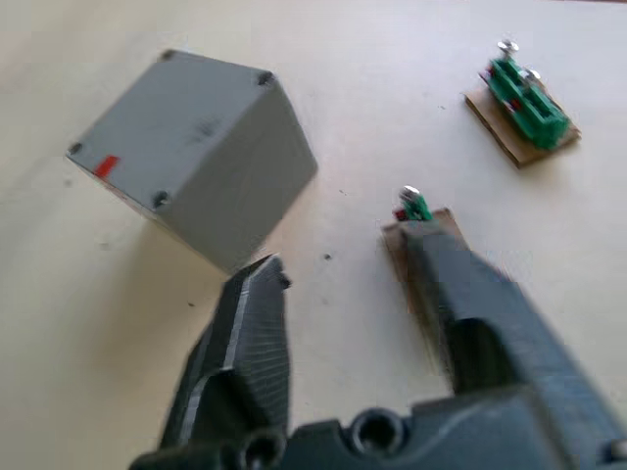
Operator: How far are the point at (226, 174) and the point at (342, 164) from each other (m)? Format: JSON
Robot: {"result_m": 0.058}
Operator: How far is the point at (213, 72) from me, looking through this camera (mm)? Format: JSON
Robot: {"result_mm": 167}
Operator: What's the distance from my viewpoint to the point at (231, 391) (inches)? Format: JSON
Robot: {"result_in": 2.6}
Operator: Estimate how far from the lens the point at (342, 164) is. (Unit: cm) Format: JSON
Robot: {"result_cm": 18.0}
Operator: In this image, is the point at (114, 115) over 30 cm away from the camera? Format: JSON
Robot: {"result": false}
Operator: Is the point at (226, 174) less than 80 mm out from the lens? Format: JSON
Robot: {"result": false}
